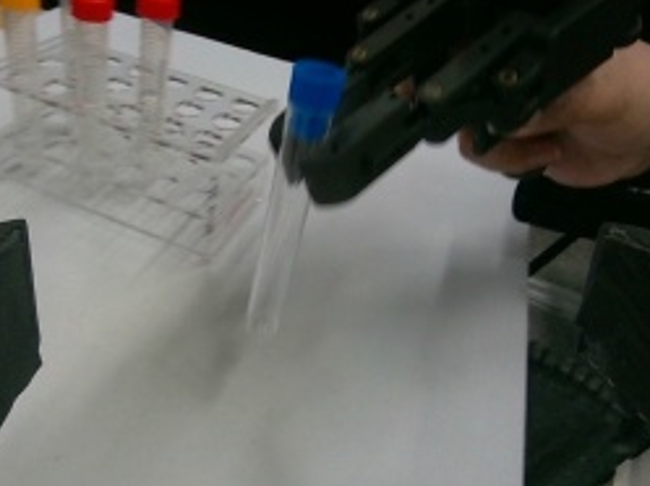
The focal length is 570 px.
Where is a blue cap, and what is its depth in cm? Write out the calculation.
Location: (317, 87)
Edge pixels: (303, 136), (322, 60)
Size in the image = sqrt((322 - 303)^2 + (136 - 60)^2) = 78 px
Actual size ≈ 2.4 cm
Distance from the camera = focal length * actual size / size in the image = 570 * 2.4 / 78 = 17.5 cm
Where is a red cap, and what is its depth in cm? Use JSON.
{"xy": [157, 1], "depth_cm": 28.9}
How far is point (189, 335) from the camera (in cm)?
28.2
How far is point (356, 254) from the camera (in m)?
0.350
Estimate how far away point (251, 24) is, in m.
1.062
